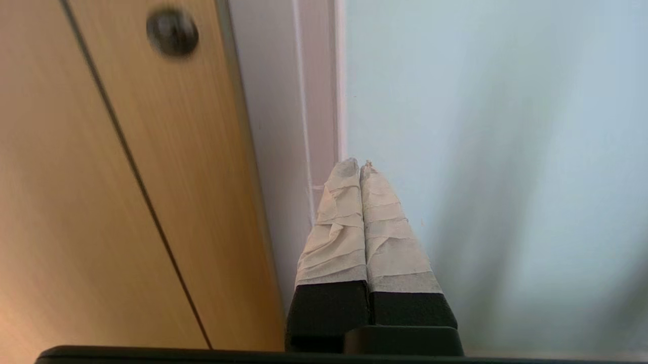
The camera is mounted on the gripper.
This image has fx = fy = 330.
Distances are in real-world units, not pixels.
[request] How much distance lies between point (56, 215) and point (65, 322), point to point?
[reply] ~309 mm
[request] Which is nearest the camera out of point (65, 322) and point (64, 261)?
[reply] Point (64, 261) is closer to the camera.
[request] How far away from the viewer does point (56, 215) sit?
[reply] Around 524 mm.
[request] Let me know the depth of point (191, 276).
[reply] I'd estimate 593 mm.
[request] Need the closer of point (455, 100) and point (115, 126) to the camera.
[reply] The closer one is point (115, 126).
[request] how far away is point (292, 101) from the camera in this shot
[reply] The depth is 523 mm.
